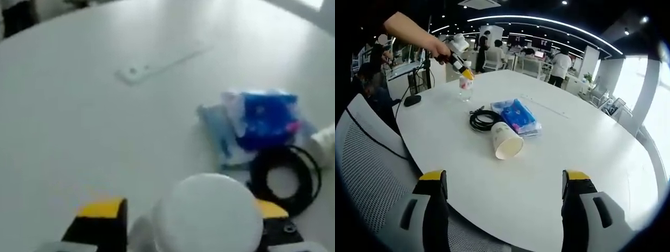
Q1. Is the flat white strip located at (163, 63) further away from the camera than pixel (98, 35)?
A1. no

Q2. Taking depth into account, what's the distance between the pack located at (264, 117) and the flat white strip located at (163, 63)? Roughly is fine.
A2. 245 millimeters

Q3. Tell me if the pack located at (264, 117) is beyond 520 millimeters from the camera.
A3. no

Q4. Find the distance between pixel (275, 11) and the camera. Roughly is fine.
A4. 1158 millimeters

